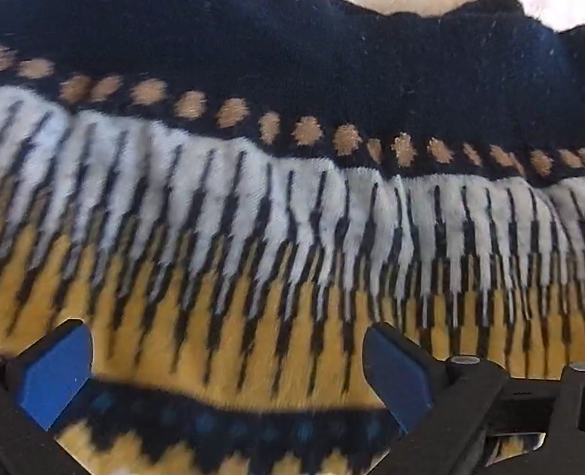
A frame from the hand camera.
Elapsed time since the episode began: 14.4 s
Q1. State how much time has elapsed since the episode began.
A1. 14.4 seconds

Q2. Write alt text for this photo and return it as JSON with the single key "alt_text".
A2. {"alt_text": "Close-up of a patterned knitted fabric in navy, white and mustard, with a gripper's two fingers at the bottom of the view."}

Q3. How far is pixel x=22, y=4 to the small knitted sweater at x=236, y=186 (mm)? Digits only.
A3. 104

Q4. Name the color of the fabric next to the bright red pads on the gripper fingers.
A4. The pads are blue, not red; the fabric by them is mustard and navy.

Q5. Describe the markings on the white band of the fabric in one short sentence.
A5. Thin dark vertical streaks run down the white band.

